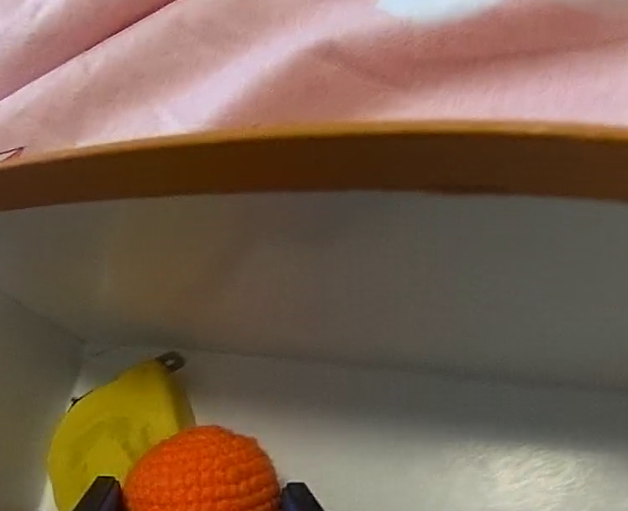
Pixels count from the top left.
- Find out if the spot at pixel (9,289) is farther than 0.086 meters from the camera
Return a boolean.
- true
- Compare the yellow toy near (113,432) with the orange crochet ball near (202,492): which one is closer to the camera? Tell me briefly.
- The orange crochet ball is closer to the camera.
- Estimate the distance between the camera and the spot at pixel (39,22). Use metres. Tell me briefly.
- I'd say 0.256 meters.
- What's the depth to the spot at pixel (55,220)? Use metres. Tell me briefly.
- It's roughly 0.131 meters from the lens.
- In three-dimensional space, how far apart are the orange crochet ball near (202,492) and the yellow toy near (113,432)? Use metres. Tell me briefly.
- That's roughly 0.070 meters.
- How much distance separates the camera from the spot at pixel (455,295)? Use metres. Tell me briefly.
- Depth: 0.130 meters.
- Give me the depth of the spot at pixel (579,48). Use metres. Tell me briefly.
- About 0.191 meters.
